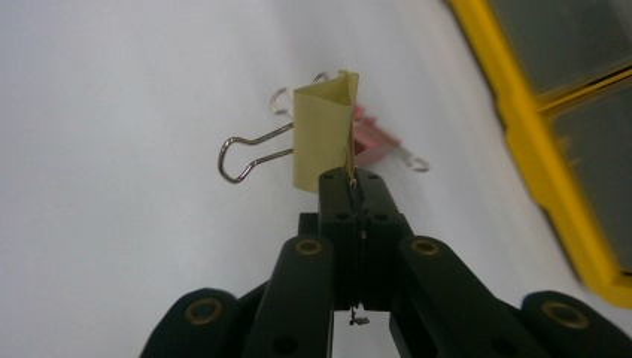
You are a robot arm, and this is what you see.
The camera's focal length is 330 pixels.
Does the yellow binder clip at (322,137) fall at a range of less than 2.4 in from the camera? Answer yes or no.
no
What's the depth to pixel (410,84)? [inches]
about 9.0 in
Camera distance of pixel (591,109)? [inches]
about 7.4 in
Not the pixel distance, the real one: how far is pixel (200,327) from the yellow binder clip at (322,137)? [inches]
about 3.2 in
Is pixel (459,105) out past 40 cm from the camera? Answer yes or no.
no
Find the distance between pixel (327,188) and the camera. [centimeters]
about 9.8 cm
